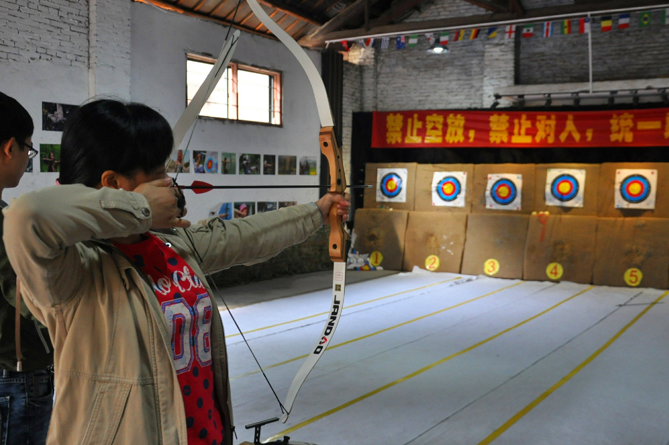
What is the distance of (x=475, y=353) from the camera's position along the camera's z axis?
3.85m

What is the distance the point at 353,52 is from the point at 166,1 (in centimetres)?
327

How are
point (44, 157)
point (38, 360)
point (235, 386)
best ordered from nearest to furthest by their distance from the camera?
point (38, 360) < point (235, 386) < point (44, 157)

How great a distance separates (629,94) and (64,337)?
6938 millimetres

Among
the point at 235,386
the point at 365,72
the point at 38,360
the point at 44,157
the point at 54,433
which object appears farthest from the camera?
the point at 365,72

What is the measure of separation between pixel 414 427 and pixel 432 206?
5214 mm

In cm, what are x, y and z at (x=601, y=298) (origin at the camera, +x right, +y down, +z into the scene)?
(260, 74, 589)

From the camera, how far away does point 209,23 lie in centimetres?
596

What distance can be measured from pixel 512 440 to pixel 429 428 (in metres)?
0.35

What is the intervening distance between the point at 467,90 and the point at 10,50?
5.28m

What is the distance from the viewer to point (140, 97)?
517 centimetres

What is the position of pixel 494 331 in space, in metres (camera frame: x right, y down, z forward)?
(1.18, 0.81, 4.46)

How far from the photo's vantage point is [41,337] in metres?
1.15

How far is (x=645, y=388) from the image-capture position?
3.22 m

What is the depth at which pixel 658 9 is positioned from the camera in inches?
227

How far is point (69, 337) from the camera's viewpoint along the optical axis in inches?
33.6

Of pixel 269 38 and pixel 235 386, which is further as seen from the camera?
pixel 269 38

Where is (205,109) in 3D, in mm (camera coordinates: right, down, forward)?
(-1267, -1114, 5910)

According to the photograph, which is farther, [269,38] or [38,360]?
[269,38]

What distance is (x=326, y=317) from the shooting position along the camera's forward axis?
4.92m

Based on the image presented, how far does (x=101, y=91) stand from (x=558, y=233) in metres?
5.03

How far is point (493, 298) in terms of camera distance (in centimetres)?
584

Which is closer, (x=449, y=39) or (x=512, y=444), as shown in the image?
(x=512, y=444)
